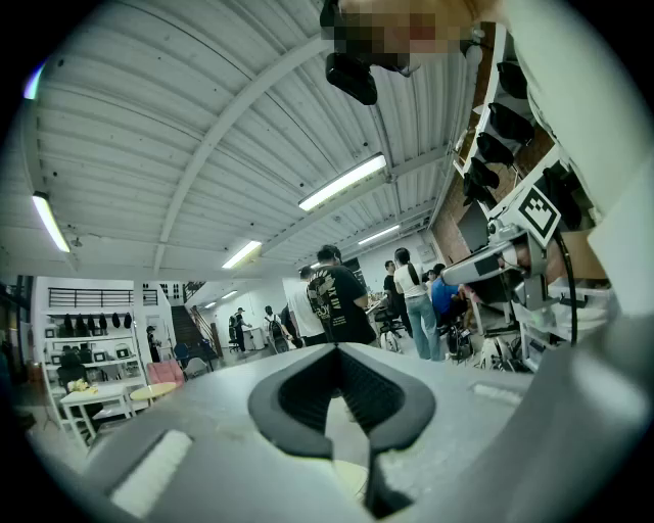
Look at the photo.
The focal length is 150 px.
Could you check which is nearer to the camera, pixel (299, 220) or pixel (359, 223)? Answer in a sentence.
In the comparison between pixel (299, 220) and pixel (359, 223), the closer to the camera is pixel (299, 220).
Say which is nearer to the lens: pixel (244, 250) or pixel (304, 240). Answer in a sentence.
Checking pixel (244, 250) against pixel (304, 240), the one with less depth is pixel (244, 250).
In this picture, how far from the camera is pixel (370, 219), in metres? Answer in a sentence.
The distance from the camera to pixel (370, 219) comes out to 3.68 metres.
